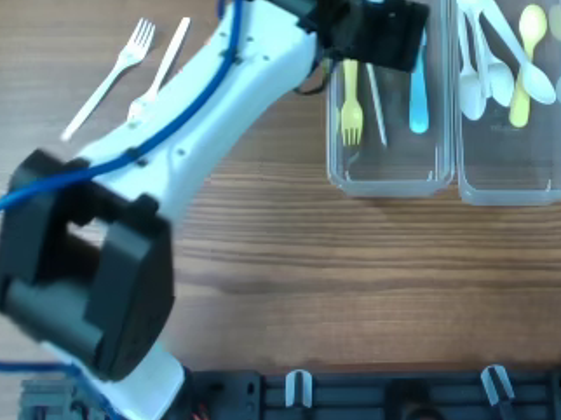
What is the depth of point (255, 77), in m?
0.511
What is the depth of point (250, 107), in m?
0.525
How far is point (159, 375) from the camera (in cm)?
63.7
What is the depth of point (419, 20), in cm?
75.3
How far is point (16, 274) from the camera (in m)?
0.449
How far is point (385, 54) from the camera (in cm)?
73.3
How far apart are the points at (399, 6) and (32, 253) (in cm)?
39.9
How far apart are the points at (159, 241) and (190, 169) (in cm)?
6.1
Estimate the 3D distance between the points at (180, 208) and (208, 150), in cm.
3.8
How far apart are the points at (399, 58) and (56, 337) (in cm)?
40.1
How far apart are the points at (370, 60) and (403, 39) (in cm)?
4.0
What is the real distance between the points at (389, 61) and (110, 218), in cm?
34.0
